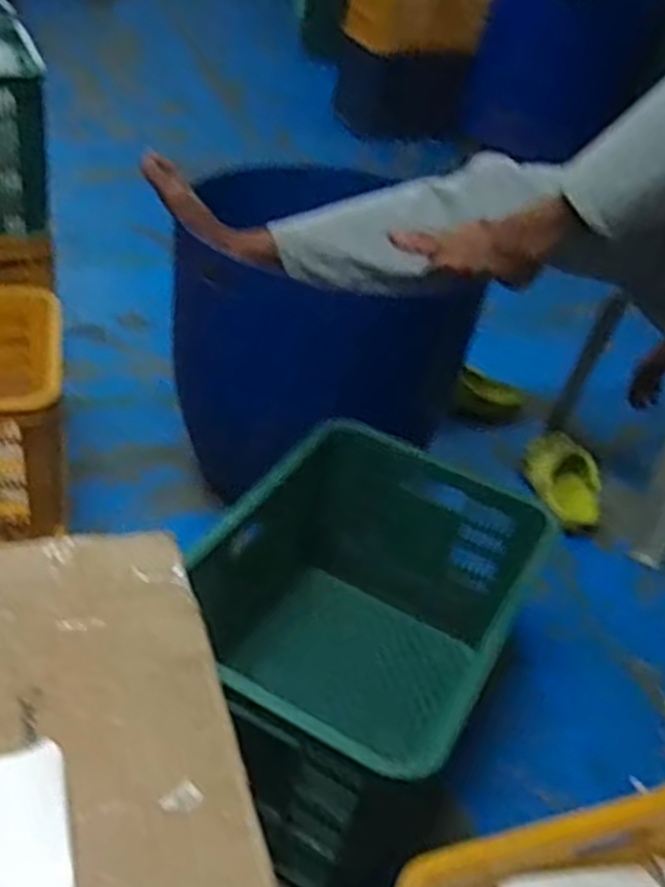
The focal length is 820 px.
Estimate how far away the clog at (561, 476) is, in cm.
156.5
